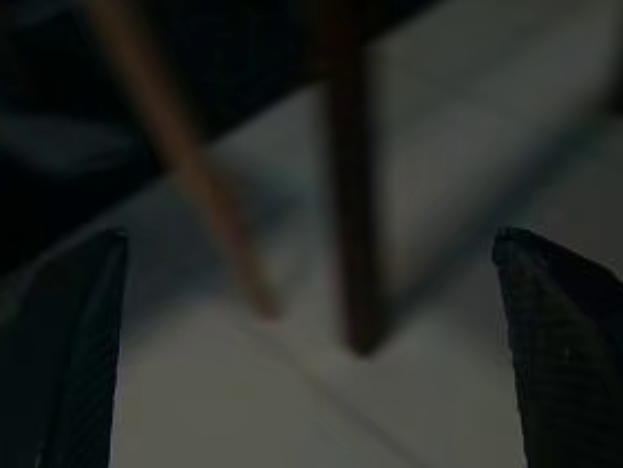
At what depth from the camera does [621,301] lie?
9.8 centimetres

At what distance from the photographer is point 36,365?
7.9 cm

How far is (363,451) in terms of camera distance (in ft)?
3.371

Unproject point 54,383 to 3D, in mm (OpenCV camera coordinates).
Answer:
(-22, 13, 78)

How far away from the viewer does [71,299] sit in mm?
87

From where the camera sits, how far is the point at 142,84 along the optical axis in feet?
3.021

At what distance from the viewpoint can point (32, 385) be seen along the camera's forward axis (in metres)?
0.077

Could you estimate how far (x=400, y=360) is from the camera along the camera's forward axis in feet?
3.661

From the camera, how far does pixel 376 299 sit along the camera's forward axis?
3.473ft

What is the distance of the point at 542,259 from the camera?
106 mm
